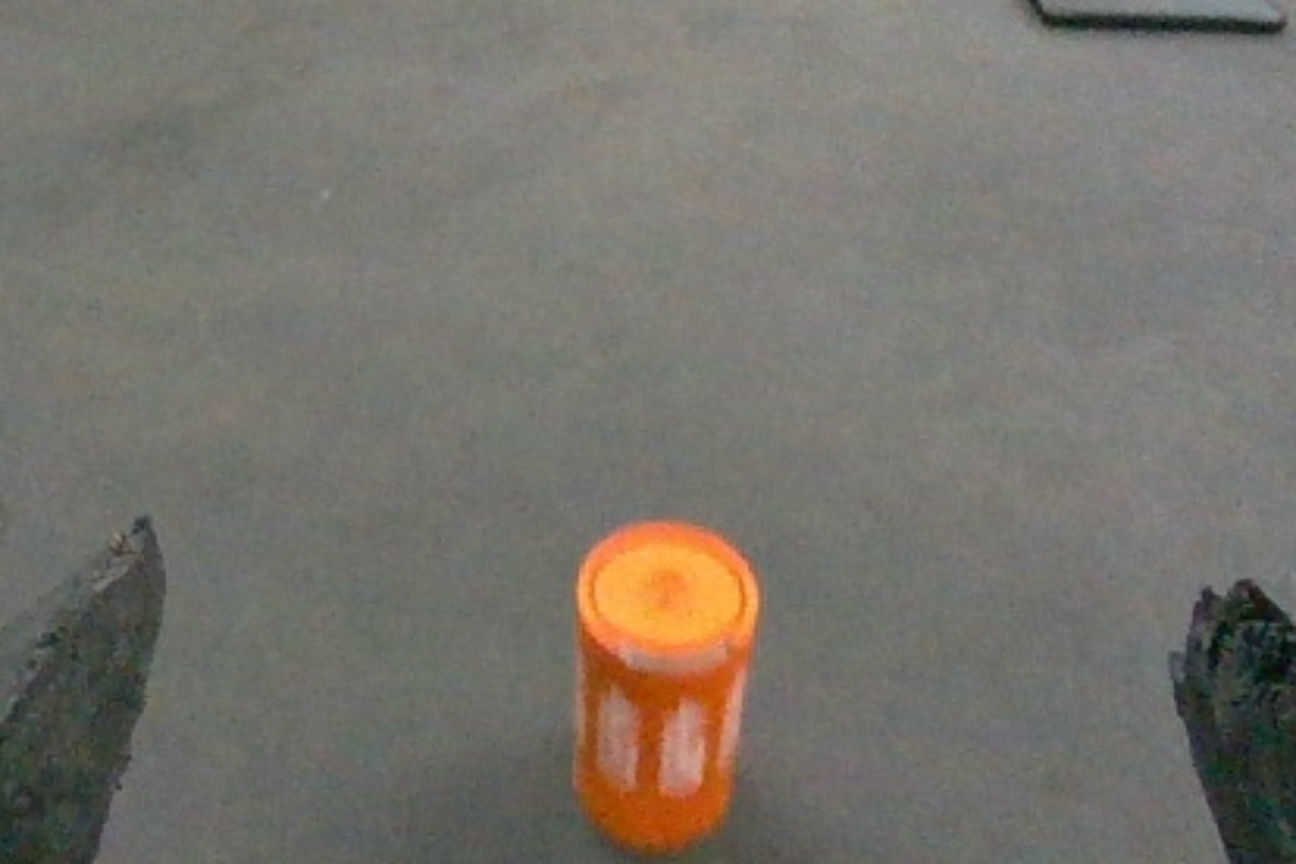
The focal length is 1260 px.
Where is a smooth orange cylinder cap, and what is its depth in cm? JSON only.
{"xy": [665, 687], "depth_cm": 30.5}
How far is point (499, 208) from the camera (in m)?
0.67
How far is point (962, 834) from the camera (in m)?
0.35
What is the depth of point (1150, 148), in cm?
73.7
